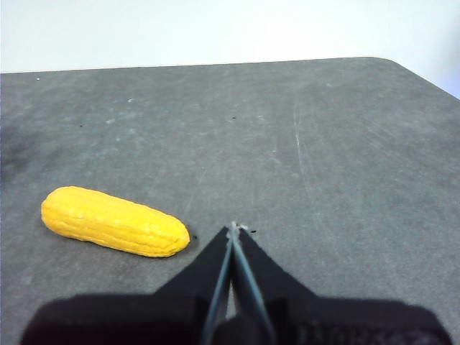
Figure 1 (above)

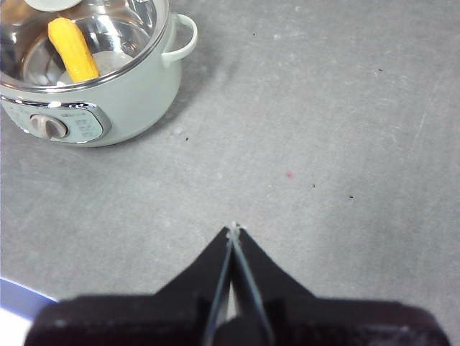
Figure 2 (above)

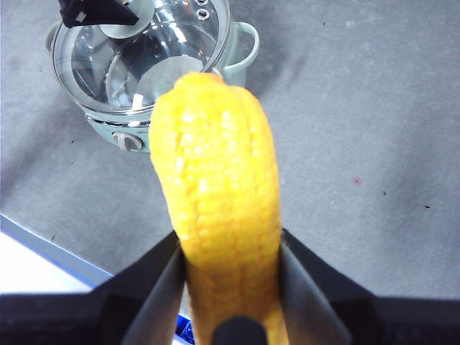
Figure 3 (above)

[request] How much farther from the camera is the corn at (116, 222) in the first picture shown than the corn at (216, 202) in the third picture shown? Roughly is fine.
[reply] 16 cm.
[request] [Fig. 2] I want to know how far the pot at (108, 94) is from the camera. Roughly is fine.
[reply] About 36 cm.
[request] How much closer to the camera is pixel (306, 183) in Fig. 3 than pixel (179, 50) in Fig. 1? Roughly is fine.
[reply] 24 cm.
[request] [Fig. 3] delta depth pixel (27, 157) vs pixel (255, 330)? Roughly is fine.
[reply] About 46 cm.
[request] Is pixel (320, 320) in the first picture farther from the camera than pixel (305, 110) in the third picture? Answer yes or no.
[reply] No.
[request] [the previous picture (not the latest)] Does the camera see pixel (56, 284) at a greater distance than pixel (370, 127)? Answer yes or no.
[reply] No.
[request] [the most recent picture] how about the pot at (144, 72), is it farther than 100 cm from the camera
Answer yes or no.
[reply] No.
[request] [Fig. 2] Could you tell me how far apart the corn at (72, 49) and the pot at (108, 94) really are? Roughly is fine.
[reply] About 13 cm.
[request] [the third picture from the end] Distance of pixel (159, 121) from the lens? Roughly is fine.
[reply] About 49 cm.
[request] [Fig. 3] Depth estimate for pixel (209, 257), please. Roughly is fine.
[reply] About 10 cm.
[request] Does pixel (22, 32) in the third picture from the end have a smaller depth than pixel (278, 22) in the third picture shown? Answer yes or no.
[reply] No.
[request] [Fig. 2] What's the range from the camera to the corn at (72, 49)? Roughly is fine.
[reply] About 43 cm.
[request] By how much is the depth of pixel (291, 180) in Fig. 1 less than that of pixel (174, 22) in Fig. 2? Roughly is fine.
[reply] 5 cm.
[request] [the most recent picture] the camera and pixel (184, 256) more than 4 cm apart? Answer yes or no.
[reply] Yes.
